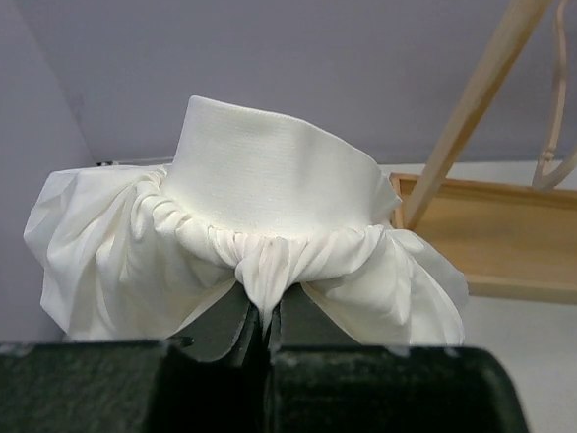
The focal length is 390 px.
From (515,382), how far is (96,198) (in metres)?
0.70

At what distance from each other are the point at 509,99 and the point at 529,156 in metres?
0.21

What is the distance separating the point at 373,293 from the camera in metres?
0.14

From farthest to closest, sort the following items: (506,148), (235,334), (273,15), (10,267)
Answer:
1. (506,148)
2. (273,15)
3. (10,267)
4. (235,334)

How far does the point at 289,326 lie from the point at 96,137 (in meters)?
0.84

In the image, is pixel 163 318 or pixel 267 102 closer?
pixel 163 318

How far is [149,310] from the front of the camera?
14.5 cm

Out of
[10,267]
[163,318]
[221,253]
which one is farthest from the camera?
[10,267]

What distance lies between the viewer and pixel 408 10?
0.62 metres

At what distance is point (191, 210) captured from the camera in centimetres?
13.8

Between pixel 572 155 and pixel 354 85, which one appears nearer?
pixel 572 155

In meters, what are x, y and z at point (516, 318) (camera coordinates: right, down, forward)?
(0.405, 0.181, 0.679)

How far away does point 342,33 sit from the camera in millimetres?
649

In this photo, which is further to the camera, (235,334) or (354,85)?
(354,85)

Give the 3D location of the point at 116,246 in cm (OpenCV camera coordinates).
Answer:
(-6.3, 1.1, 14.1)

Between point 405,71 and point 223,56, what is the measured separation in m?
0.34

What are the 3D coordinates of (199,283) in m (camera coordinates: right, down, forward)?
(-0.031, 0.024, 0.135)

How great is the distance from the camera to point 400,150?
35.76 inches

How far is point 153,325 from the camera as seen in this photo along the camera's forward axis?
0.15 m

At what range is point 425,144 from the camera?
0.90m

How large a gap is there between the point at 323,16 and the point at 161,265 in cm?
60.1

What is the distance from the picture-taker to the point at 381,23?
639 mm

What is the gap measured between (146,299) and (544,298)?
75.7 cm
